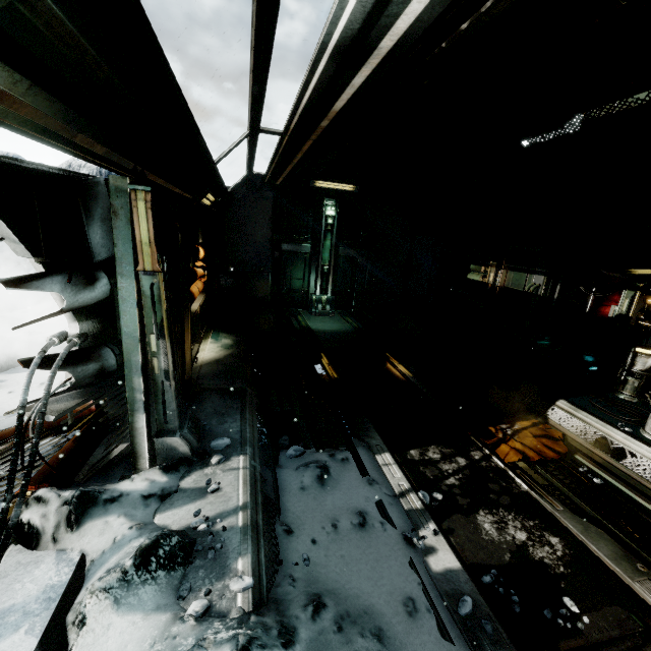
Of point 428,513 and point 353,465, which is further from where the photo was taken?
point 353,465

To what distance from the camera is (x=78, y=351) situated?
9.36 ft

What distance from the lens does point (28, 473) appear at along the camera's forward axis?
2.29 m

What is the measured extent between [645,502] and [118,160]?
6.54 meters

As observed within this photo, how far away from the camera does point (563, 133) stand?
4.42 meters

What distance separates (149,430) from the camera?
3301 mm

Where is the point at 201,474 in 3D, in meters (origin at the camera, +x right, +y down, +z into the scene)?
(-1.24, 1.49, 3.26)

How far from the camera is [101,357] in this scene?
2949 millimetres

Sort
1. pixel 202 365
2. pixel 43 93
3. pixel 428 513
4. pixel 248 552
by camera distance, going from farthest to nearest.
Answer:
1. pixel 202 365
2. pixel 428 513
3. pixel 248 552
4. pixel 43 93

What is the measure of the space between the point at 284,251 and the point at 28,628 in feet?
34.9

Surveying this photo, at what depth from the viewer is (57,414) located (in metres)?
2.54

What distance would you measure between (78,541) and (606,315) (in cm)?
1085

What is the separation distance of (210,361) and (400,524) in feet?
13.4

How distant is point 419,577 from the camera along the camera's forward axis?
2881 millimetres

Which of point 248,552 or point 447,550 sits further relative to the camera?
point 447,550

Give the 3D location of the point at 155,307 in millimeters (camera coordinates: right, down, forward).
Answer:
(-1394, -146, 2664)

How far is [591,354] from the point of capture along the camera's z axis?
7.76 metres

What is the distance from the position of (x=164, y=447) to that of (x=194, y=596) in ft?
4.65

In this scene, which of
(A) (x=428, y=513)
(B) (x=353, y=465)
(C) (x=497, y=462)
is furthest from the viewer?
(C) (x=497, y=462)

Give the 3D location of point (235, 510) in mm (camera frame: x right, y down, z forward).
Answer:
(-799, 1640, 2891)

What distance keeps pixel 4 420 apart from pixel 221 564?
3680 mm

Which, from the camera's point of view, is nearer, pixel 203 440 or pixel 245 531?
pixel 245 531

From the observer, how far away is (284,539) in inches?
117
